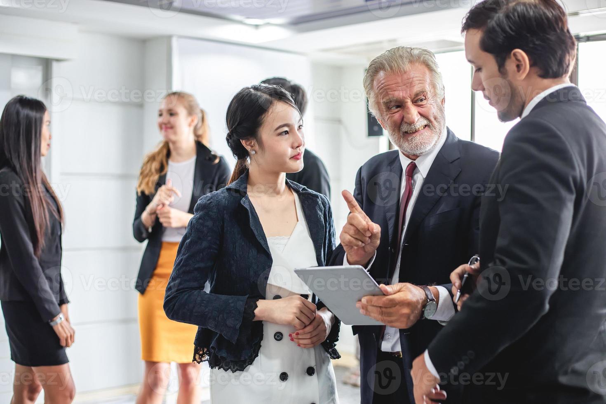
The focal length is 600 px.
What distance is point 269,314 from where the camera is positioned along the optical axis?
1.80 metres

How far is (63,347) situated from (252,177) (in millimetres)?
1541

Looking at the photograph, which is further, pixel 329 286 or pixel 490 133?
pixel 490 133

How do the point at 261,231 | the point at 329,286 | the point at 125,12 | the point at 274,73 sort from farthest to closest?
the point at 274,73 > the point at 125,12 > the point at 261,231 > the point at 329,286

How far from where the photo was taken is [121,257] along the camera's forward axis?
436 cm

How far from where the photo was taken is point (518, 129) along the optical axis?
4.24 ft

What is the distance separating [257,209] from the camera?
1.97m

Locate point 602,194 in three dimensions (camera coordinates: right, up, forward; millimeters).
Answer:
(653, 17, 1300)

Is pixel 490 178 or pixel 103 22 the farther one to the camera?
pixel 103 22

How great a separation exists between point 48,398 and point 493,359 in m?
2.36

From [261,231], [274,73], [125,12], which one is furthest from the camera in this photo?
[274,73]

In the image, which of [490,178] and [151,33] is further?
[151,33]

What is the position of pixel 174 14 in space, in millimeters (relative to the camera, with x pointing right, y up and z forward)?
(-840, 1225, 3896)

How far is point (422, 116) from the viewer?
1.91 meters

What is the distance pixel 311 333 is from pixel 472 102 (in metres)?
2.93

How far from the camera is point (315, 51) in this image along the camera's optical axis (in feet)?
15.6

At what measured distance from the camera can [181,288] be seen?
1.84 m

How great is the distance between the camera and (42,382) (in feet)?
9.44

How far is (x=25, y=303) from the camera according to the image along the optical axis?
288 centimetres

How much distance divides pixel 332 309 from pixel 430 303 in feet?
0.97

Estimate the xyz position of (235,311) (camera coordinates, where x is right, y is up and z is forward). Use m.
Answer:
(-0.20, -0.33, 1.79)

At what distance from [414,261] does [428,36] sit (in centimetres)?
262

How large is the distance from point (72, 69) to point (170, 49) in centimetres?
68
